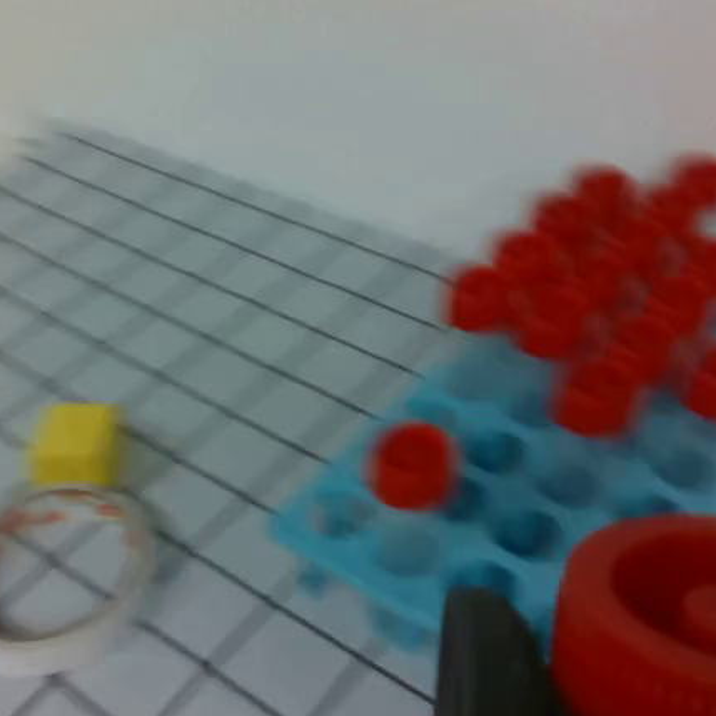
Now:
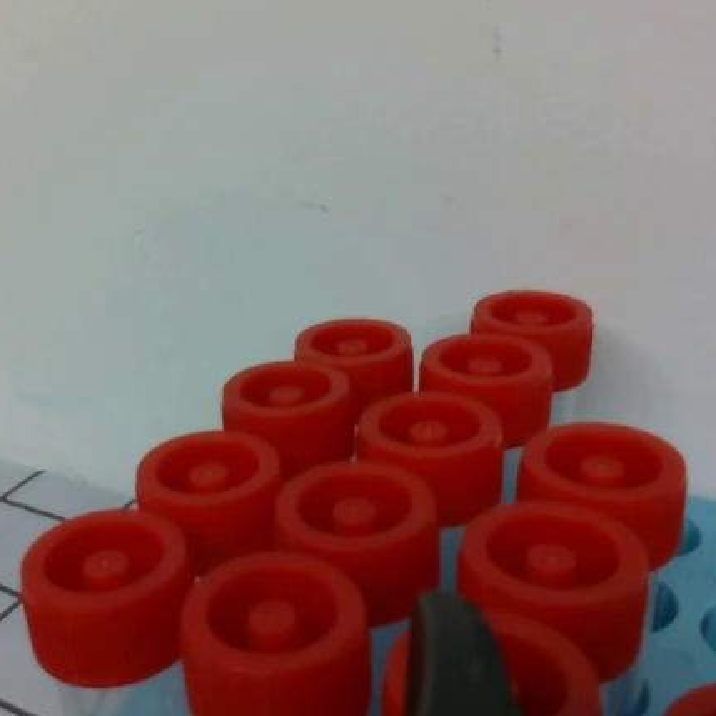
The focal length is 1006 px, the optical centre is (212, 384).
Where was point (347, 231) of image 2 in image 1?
[610, 104]
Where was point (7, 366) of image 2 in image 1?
[366, 159]
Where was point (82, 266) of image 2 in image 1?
[431, 104]
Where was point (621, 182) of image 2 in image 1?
out of view
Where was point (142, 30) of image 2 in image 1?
out of view
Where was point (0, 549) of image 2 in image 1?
[355, 273]
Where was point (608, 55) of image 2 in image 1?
out of view
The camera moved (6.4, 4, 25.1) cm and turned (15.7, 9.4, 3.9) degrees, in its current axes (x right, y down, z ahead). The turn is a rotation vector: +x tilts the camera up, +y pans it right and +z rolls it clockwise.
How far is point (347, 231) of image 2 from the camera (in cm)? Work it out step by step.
Match in image 1: (610, 104)
Lens distortion: small
Corrected for the turn = (610, 104) rotated by (-15.7, -9.4, -3.9) degrees = (408, 375)
Shift in y = 375 − 231 = 144 px
Pixels from centre = 375 − 384 = -9 px
Depth = (focal length × move down − pixels from centre × move ahead) / shift = (1006 × 4 − (-9) × 25.1) / 144 = (4024 − (-225.9)) / 144 = 4249.9 / 144 = 29.5 cm
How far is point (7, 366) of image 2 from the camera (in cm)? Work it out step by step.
Match in image 1: (366, 159)
Lens distortion: small
Corrected for the turn = (366, 159) rotated by (-15.7, -9.4, -3.9) degrees = (191, 436)
Shift in x = 191 − 7 = 184 px
Pixels from centre = 191 − 212 = -21 px
Depth = (focal length × move right − pixels from centre × move ahead) / shift = (1006 × 6.4 − (-21) × 25.1) / 184 = (6438.4 − (-527.1)) / 184 = 6965.5 / 184 = 37.9 cm
